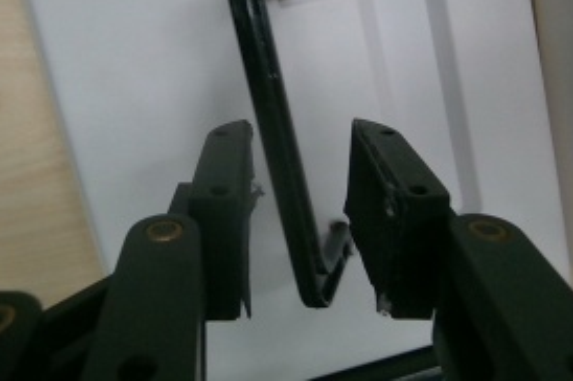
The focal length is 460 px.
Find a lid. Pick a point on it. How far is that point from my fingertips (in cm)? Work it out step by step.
Where the fingertips would meet: pixel (296, 160), depth ≈ 11.4 cm
Lid: pixel (128, 36), depth ≈ 15.6 cm
Forward = object depth − fingertip depth = 15.6 − 11.4 = 4.2 cm
Right of the fingertips ≈ -5.4 cm
Down from the fingertips ≈ -4.0 cm
Distance = √(forward² + right² + down²) = √(4.2² + (-5.4)² + (-4.0)²) = 7.9 cm
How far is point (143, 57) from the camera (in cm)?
15.7
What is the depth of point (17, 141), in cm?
17.9
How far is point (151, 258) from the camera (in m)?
0.064
